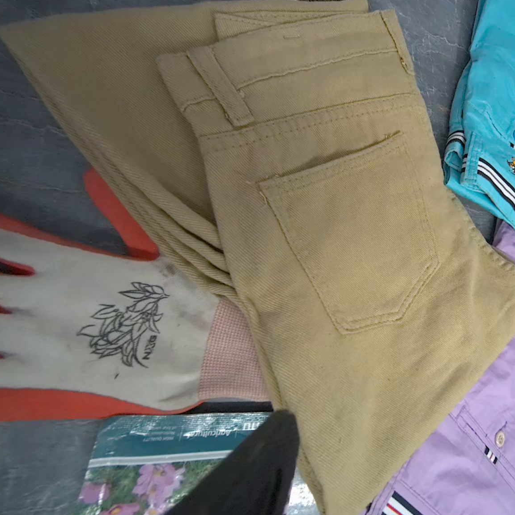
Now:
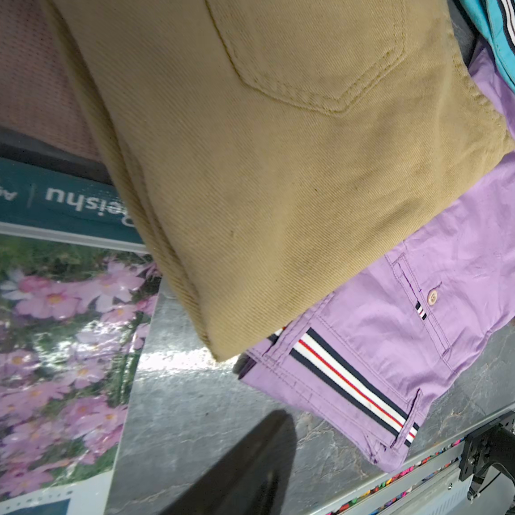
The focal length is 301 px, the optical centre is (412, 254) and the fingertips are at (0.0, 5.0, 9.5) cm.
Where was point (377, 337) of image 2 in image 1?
[451, 491]
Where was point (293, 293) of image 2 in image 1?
[379, 467]
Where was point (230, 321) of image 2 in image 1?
[340, 503]
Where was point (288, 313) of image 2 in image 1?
[377, 486]
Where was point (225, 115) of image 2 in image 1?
[333, 361]
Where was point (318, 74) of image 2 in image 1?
[383, 301]
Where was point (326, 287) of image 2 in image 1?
[403, 457]
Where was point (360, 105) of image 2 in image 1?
[413, 308]
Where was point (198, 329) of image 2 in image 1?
[321, 512]
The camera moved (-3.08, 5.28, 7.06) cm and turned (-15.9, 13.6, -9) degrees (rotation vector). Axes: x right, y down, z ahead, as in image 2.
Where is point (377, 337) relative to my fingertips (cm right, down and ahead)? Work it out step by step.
In image 1: (451, 491)
Lens distortion: small, but non-square pixels can throw off triangulation
Estimated depth ≈ 23.7 cm
Right of the camera ≈ -2.8 cm
Down from the camera ≈ 6.1 cm
Offset = (right, down, depth) - fingertips = (-2.8, 6.1, 23.7) - (0.0, 5.0, 9.5) = (-2.8, 1.1, 14.2) cm
Between the fingers? no
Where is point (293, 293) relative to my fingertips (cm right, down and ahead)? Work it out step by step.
In image 1: (379, 467)
Lens distortion: small, but non-square pixels can throw off triangulation
Estimated depth ≈ 16.5 cm
Right of the camera = (x - centre x) · depth / focal length = (293 - 412) · 16.5 / 301 = -6.5 cm
Down from the camera = (y - centre y) · depth / focal length = (293 - 254) · 16.5 / 301 = 2.1 cm
Offset = (right, down, depth) - fingertips = (-6.5, 2.1, 16.5) - (0.0, 5.0, 9.5) = (-6.5, -2.9, 7.0) cm
Between the fingers? no
